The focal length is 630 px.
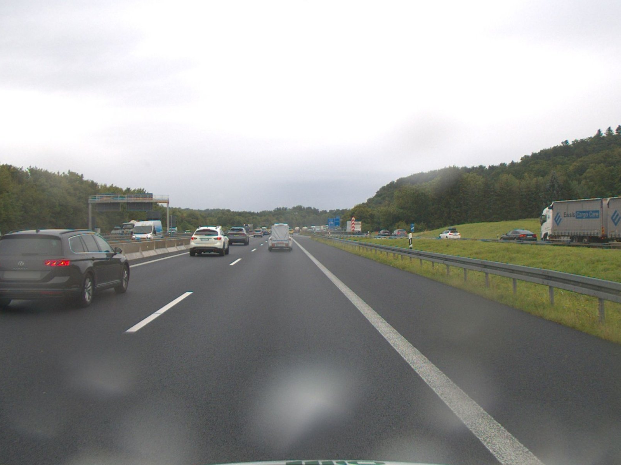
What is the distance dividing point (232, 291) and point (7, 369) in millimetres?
8785

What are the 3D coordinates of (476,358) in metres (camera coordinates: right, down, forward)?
(2.01, 1.46, 7.63)

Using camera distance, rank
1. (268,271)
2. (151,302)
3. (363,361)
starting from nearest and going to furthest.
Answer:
(363,361)
(151,302)
(268,271)

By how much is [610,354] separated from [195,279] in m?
13.3

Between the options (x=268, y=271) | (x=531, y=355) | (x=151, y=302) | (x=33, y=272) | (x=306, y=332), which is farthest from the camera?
(x=268, y=271)

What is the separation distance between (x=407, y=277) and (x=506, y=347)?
12.3 metres

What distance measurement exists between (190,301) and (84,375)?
6727 mm

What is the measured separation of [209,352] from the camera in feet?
26.0

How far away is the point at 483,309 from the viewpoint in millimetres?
12330

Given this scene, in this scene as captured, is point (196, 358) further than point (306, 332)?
No

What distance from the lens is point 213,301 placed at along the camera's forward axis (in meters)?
13.4

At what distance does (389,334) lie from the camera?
30.5 feet

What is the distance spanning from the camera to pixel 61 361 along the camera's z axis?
7232mm

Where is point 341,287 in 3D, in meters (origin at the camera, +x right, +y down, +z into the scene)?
(0.84, 1.41, 16.85)

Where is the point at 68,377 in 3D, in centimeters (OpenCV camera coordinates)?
(-248, 143, 642)

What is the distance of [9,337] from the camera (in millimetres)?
8891

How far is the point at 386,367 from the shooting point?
23.4ft

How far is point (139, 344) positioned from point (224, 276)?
38.3 feet

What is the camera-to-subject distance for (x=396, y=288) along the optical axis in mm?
16995

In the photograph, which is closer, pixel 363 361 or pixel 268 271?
pixel 363 361

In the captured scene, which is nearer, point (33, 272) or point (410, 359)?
point (410, 359)

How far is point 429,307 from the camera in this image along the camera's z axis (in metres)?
12.5

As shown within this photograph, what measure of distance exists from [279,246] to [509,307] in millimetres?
31789
